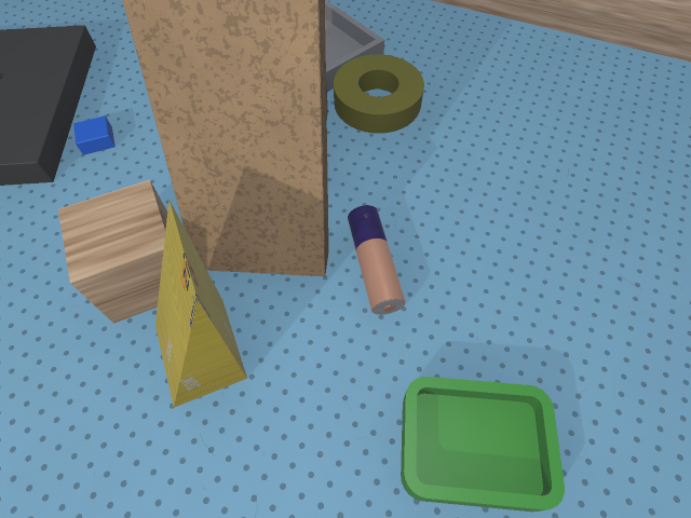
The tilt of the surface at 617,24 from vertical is 0°.
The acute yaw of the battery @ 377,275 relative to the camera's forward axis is 11°.
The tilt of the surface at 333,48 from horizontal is 0°.
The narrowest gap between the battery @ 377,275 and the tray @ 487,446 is 5 centimeters.
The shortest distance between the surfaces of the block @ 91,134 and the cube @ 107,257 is 10 centimeters.
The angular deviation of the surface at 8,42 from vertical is 90°.
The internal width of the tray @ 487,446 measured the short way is 5 centimeters.
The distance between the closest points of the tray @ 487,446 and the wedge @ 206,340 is 9 centimeters.
